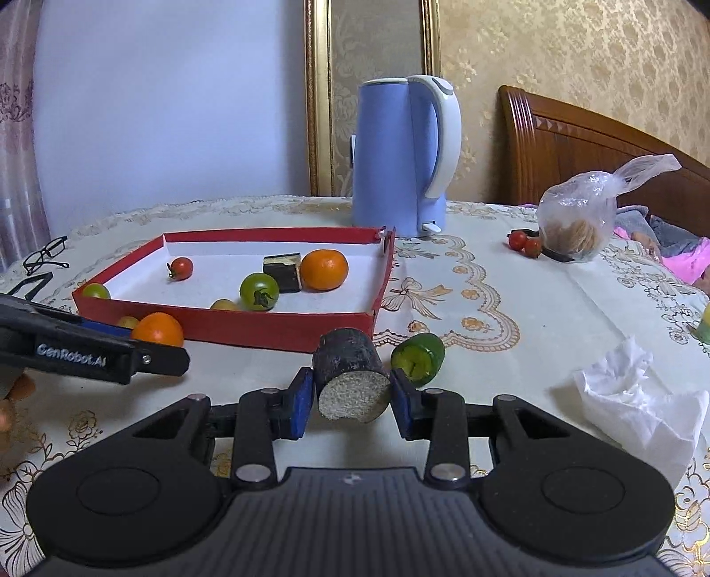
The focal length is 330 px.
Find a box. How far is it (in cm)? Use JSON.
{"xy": [139, 283], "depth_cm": 35.0}
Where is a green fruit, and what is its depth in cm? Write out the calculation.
Position in the image: (420, 355)
Edge pixels: (403, 342), (438, 370)
Size in the image = sqrt((438 - 403)**2 + (370 - 342)**2) = 45 px
Physical size ~ 2.8 cm
Distance = focal length * physical size / size in the image = 330 * 2.8 / 45 = 20.5 cm
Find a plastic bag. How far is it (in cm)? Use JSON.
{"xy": [577, 209], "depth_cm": 33.2}
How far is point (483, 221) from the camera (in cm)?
54.0
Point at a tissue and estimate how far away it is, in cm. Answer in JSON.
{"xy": [620, 405], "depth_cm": 13.4}
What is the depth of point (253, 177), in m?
1.03
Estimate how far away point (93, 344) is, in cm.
11.0
